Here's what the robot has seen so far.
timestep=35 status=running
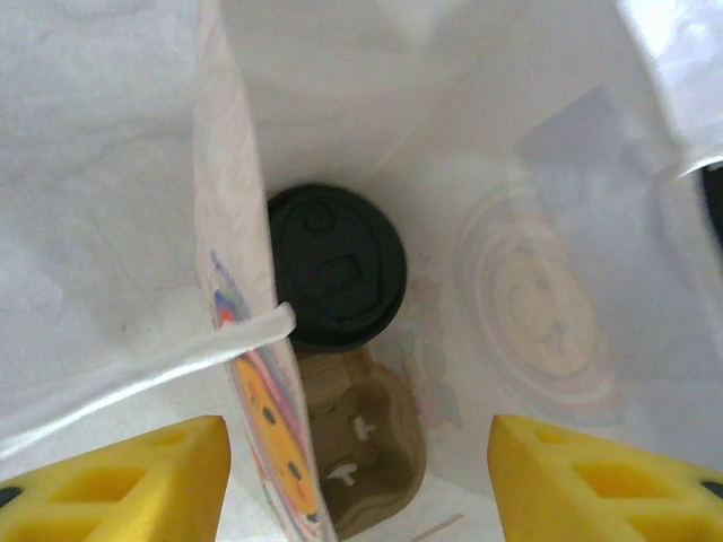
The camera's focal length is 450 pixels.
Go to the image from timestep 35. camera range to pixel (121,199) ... 0.32 m
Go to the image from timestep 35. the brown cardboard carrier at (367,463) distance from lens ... 0.32 m
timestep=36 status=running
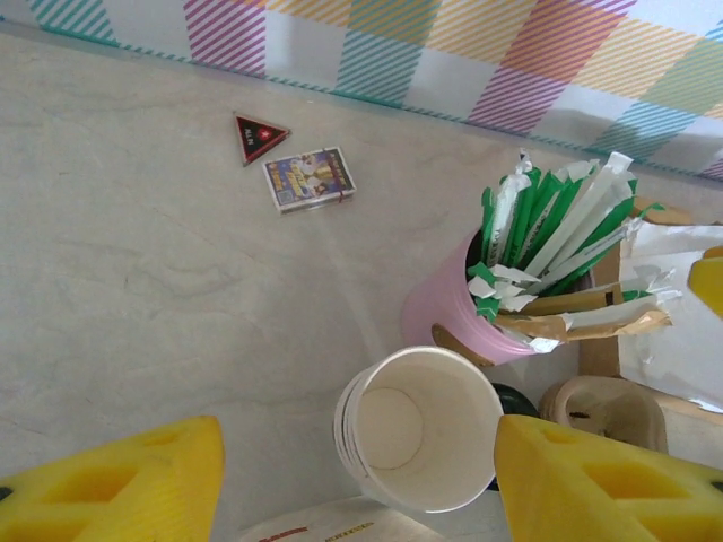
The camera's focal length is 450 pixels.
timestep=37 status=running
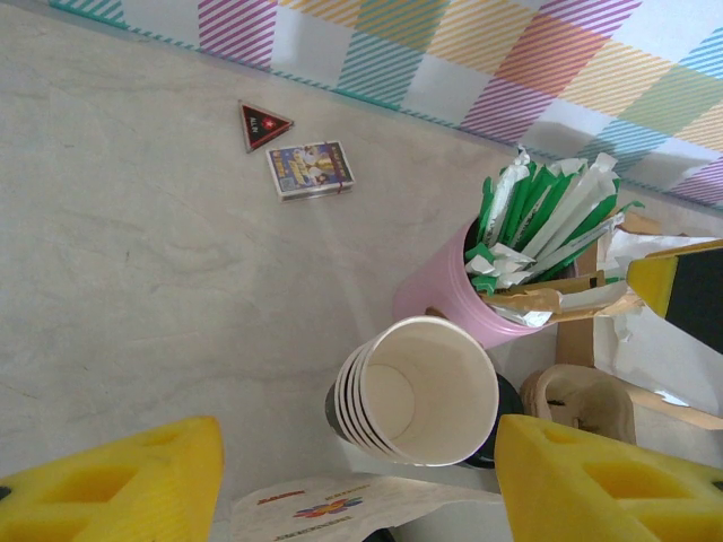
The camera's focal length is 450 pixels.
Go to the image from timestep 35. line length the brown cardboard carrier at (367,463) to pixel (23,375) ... 0.24 m
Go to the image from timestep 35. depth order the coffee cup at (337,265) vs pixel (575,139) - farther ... the coffee cup at (337,265)
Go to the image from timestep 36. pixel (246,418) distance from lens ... 0.39 m
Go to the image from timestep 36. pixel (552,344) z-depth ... 0.25 m
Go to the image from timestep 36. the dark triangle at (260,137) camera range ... 0.49 m
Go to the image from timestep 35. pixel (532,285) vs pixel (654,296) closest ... pixel (654,296)
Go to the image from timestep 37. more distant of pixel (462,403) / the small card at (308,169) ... the small card at (308,169)
